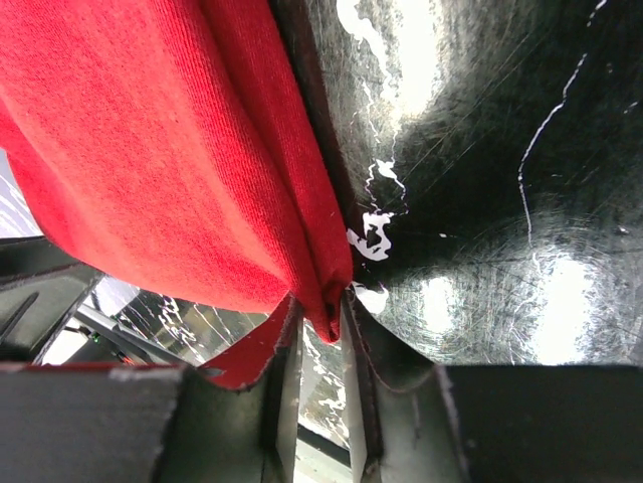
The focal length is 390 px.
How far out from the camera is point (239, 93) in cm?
9.8

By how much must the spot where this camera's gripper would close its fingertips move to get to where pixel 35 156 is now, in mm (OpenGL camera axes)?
(-140, 63, -40)

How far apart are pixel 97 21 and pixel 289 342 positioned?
101mm

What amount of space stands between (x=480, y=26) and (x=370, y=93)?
0.091 feet

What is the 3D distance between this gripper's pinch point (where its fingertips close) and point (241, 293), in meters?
0.035

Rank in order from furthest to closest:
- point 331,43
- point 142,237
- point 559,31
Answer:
point 142,237 → point 331,43 → point 559,31

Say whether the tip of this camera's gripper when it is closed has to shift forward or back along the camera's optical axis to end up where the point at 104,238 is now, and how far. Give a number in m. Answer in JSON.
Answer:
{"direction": "forward", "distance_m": 0.037}

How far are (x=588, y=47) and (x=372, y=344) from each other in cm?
7.1

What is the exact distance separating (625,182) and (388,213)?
5.6 cm

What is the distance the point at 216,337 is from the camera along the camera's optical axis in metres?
0.289

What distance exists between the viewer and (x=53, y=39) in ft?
0.388

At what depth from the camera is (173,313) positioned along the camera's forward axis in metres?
0.309

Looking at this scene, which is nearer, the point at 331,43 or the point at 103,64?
the point at 331,43

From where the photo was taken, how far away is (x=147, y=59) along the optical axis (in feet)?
0.337

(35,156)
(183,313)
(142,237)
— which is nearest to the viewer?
(142,237)

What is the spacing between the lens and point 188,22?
0.087 meters

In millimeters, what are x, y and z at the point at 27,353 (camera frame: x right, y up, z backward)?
(-183, -66, -239)

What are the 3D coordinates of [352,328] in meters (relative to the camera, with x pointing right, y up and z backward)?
(0.007, -0.023, -0.111)

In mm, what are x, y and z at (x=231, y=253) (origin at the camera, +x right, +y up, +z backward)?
(-35, -3, -147)

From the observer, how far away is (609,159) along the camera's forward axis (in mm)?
74

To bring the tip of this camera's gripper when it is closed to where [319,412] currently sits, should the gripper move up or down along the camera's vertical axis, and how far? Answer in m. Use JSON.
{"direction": "down", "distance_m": 0.096}

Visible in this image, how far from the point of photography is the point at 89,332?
55.6 centimetres

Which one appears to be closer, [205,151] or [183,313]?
[205,151]

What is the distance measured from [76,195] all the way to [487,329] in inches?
6.81

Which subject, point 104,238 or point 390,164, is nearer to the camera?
point 390,164

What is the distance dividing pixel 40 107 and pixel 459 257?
15.4 cm

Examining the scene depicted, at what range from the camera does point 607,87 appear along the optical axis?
0.067 metres
